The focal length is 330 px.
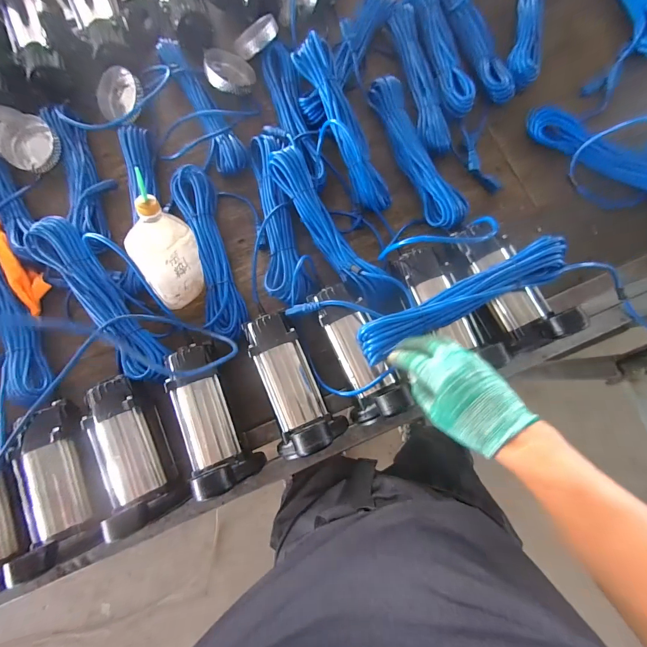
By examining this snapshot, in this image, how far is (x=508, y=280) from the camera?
19.88 inches

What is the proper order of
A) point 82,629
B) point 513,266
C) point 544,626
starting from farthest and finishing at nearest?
point 82,629
point 513,266
point 544,626

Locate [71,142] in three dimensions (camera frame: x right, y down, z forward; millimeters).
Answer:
(-510, -365, 662)

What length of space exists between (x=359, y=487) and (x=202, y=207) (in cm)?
57.5

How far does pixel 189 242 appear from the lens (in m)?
0.538

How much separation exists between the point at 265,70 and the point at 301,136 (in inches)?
7.05

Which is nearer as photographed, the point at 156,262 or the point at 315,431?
the point at 315,431

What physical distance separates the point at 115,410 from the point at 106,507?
144 mm

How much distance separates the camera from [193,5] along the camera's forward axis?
0.687 metres

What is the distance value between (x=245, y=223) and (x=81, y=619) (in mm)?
1780

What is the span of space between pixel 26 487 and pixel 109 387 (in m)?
0.192

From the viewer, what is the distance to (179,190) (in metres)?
0.647

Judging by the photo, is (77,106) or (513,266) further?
(77,106)

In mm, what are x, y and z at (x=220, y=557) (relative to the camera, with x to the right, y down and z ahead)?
(-385, 875, 1223)

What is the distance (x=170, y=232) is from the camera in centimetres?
50.3

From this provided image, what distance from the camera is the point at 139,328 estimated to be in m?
0.580

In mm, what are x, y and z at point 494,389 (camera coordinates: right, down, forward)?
(176, 67, 336)

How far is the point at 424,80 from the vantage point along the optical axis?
680 mm

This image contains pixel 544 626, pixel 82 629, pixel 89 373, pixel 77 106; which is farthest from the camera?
pixel 82 629

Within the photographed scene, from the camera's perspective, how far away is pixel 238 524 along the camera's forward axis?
1.278 m

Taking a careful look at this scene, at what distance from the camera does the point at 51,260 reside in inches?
22.57

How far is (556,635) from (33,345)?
797mm

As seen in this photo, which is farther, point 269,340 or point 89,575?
point 89,575
